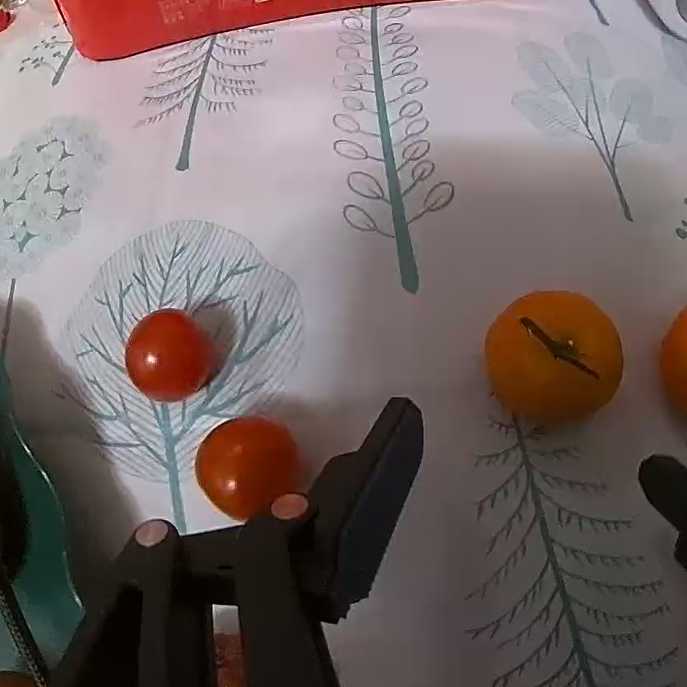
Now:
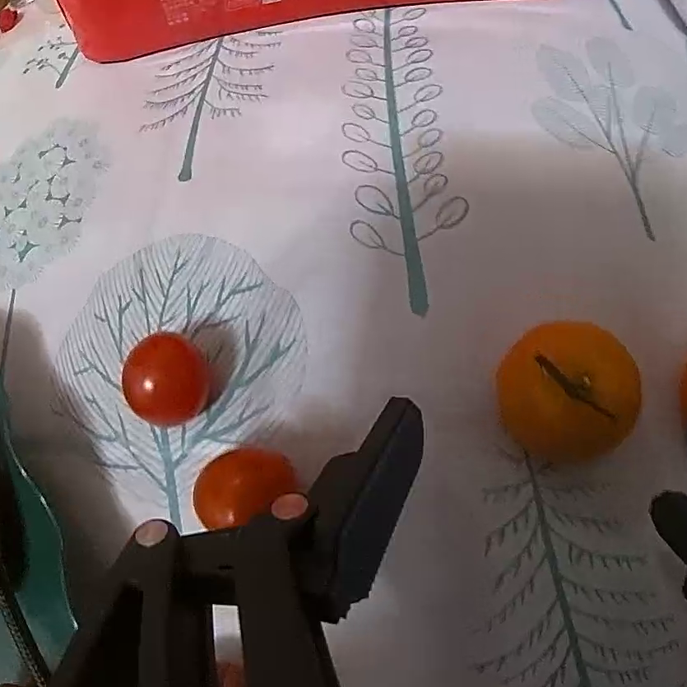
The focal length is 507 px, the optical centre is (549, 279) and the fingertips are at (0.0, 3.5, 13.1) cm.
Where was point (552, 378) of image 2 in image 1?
[538, 339]
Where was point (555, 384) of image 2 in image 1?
[541, 345]
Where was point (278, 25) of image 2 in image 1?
[270, 23]
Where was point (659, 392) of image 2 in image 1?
[640, 360]
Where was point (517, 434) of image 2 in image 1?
[506, 399]
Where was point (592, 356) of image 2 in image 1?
[576, 321]
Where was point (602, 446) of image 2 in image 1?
[588, 407]
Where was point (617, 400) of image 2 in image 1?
[600, 361]
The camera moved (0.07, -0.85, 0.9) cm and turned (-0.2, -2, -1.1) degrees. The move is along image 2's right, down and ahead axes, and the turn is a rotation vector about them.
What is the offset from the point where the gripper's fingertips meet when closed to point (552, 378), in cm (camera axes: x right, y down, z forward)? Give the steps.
Same point in image 1: (538, 339)
Lens distortion: small
With the camera's turn undone = (538, 339) rotated by (0.2, 2, 1.1) degrees = (555, 337)
Disparity in y = 337 - 378 = -41 px
Pixels from centre = 337 - 279 = 58 px
Depth = (focal length * move down - pixels from centre * move ahead) / disparity = (507 * (-0.85) - 58 * 0.9) / (-41) = (-430.95 - 52.2) / (-41) = -483.15 / (-41) = 11.8 cm
Right of the camera = (x - centre x) * depth / focal length = (552 - 549) * 11.8 / 507 = 0.1 cm
Down from the camera = (y - centre y) * depth / focal length = (378 - 279) * 11.8 / 507 = 2.3 cm
Offset = (right, down, depth) - fingertips = (0.1, 2.3, 11.8) - (0.0, 3.5, 13.1) = (0.1, -1.2, -1.3) cm
Would the fingertips close on that exact spot? maybe
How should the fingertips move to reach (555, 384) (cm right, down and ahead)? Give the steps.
Same point in image 1: (541, 345)
Lens distortion: small
With the camera's turn undone = (541, 345) rotated by (0.2, 2, 1.1) degrees = (557, 343)
Disparity in y = 343 - 384 = -41 px
Pixels from centre = 343 - 279 = 64 px
Depth = (focal length * move down - pixels from centre * move ahead) / disparity = (507 * (-0.85) - 64 * 0.9) / (-41) = (-430.95 - 57.6) / (-41) = -488.55 / (-41) = 11.9 cm
Right of the camera = (x - centre x) * depth / focal length = (555 - 549) * 11.9 / 507 = 0.1 cm
Down from the camera = (y - centre y) * depth / focal length = (384 - 279) * 11.9 / 507 = 2.5 cm
Offset = (right, down, depth) - fingertips = (0.1, 2.5, 11.9) - (0.0, 3.5, 13.1) = (0.1, -1.0, -1.2) cm
Would the fingertips close on that exact spot? maybe
